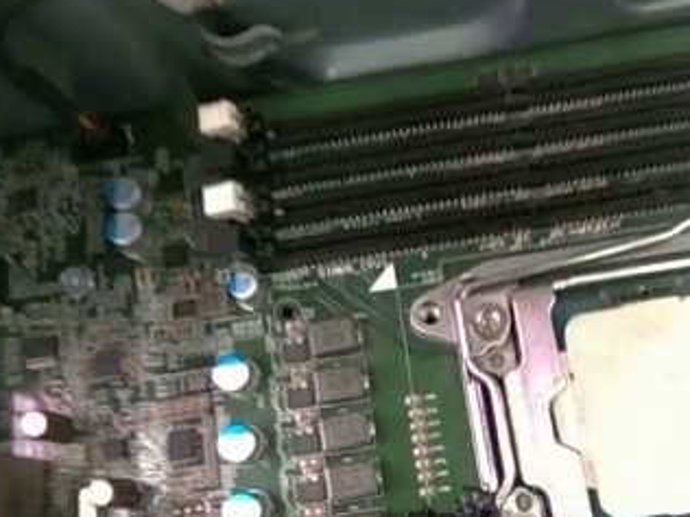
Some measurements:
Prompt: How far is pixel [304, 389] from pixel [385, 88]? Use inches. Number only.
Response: 3.0

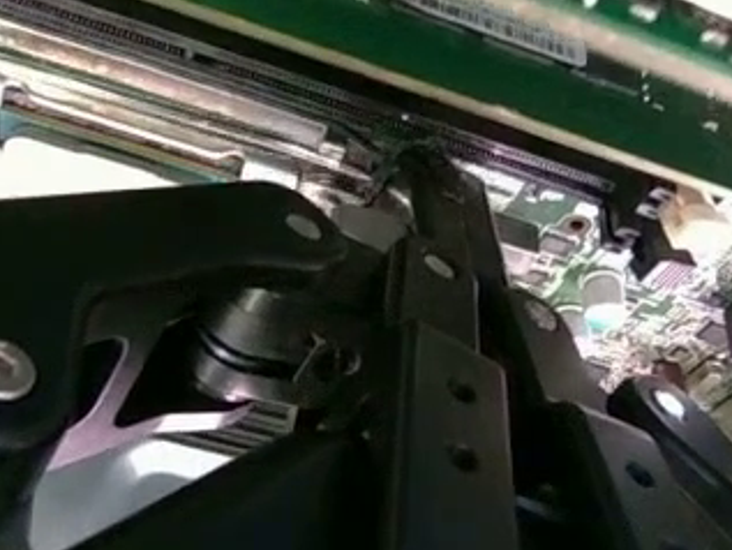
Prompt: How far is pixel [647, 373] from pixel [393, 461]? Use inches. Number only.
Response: 5.3

